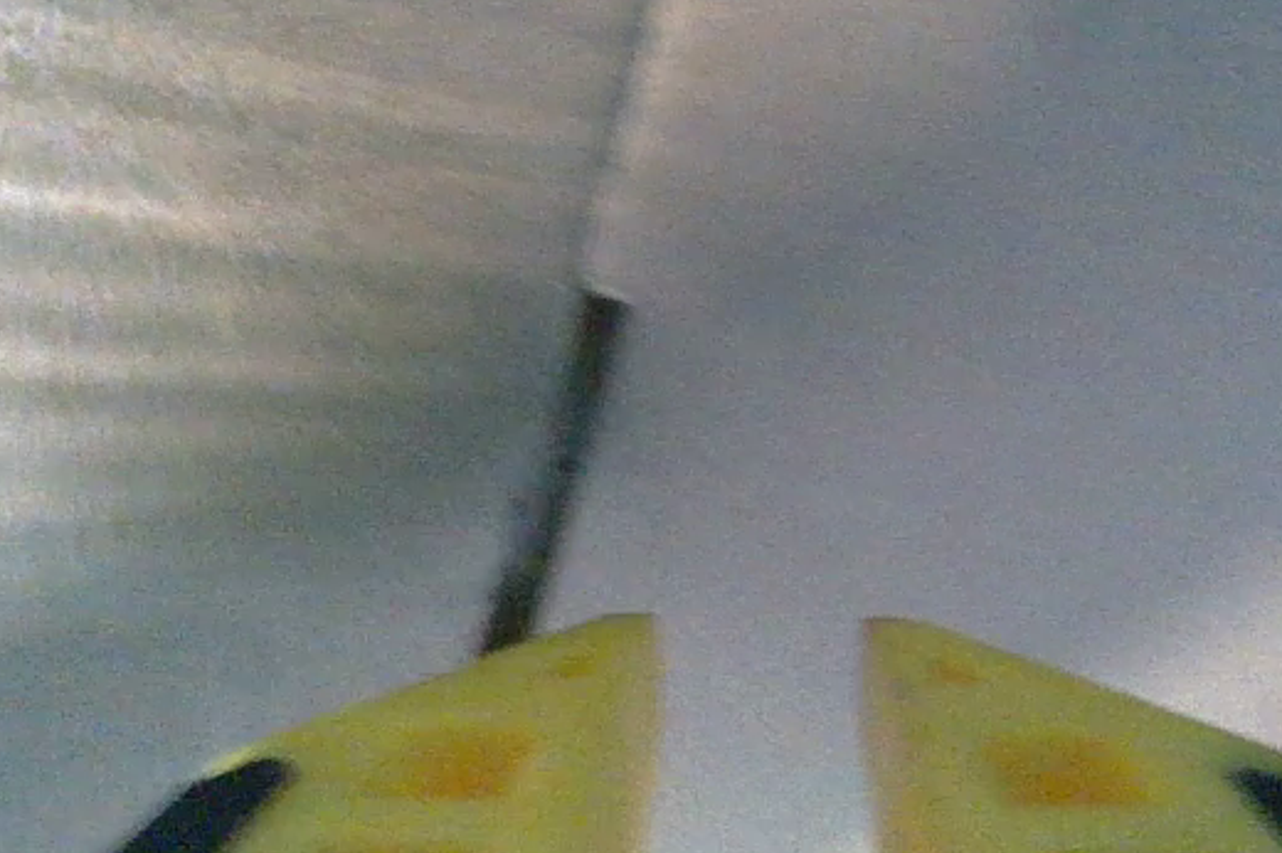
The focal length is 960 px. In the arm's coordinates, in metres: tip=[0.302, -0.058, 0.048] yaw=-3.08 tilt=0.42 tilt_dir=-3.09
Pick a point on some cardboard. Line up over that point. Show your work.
Cardboard: at (943, 220)
Spot straight below the gripper: (629, 442)
Offset right in the picture ≈ 0.046 m
Offset up in the picture ≈ 0.024 m
Picture right, in the arm's axes = (cos(yaw), sin(yaw)) = (cos(-3.08), sin(-3.08)) = (-0.998, -0.062)
Picture up, in the arm's axes = (-sin(yaw), cos(yaw)) = (0.062, -0.998)
Move = offset right × picture right + offset up × picture up = 0.046 × (-0.998, -0.062) + 0.024 × (0.062, -0.998) = (-0.044, -0.027) m
New position = tip + move = (0.302, -0.058) + (-0.044, -0.027) = (0.258, -0.085) m
Distance to move = √((-0.044)² + (-0.027)²) = 0.052 m
Already lined up (within 0.02 m)? 0.052 ≥ 0.02, so no
